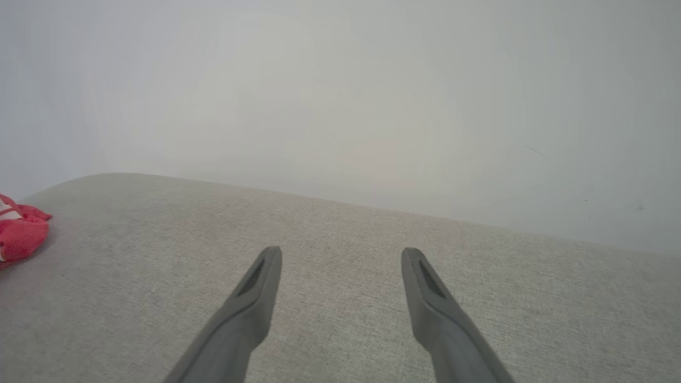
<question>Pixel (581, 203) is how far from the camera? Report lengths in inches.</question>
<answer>About 16.3 in.</answer>
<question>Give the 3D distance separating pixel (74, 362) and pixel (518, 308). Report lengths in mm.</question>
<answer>About 275 mm.</answer>
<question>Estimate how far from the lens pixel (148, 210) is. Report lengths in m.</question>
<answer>About 0.350 m.</answer>
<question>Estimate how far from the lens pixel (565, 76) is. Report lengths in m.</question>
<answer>About 0.360 m.</answer>
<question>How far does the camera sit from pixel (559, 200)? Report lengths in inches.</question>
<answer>About 16.6 in.</answer>
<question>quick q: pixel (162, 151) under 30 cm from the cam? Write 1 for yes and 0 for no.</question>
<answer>0</answer>
